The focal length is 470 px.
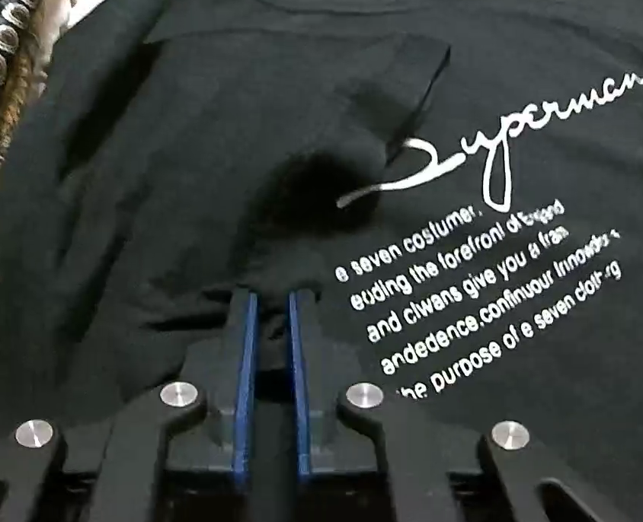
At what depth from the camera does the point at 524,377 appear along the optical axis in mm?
123

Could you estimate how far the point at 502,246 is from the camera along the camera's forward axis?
145 millimetres

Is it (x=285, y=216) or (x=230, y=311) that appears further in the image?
(x=285, y=216)

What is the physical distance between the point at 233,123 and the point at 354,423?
125 mm

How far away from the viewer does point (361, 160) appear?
0.152 meters

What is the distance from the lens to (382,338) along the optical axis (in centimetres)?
12.9

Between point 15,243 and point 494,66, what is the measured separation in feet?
0.678

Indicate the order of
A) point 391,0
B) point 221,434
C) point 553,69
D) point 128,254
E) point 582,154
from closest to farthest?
1. point 221,434
2. point 128,254
3. point 582,154
4. point 553,69
5. point 391,0

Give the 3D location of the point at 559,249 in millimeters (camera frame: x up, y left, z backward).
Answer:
(2, -80, -145)

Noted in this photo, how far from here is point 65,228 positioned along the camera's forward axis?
5.19 inches

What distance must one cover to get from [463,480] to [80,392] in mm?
98

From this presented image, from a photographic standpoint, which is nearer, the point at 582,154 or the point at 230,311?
the point at 230,311

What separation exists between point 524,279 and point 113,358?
0.404 feet

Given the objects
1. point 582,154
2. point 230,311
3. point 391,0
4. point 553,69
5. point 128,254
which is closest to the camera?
point 230,311

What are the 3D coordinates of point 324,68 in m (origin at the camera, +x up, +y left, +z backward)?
(0.081, -0.002, -0.189)

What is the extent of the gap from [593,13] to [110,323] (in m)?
0.303

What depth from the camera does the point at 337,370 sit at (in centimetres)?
9.4

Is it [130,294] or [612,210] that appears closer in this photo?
[130,294]

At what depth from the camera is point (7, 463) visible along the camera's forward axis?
0.188ft

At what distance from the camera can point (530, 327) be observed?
13.1 centimetres

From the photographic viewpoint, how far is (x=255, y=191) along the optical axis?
0.147 meters

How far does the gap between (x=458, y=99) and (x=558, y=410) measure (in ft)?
0.417

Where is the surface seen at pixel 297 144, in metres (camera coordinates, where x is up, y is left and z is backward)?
(0.039, 0.008, -0.155)
